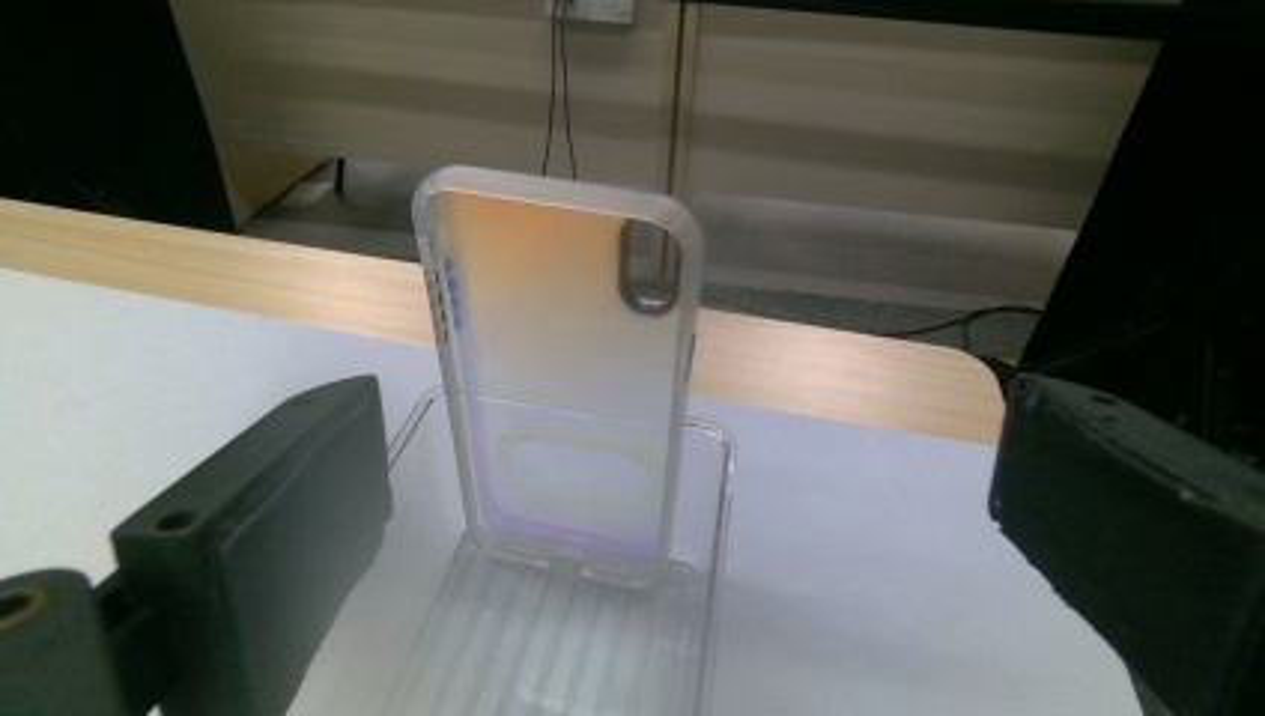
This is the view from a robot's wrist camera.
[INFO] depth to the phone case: 17.7 cm.
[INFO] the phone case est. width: 7.3 cm.
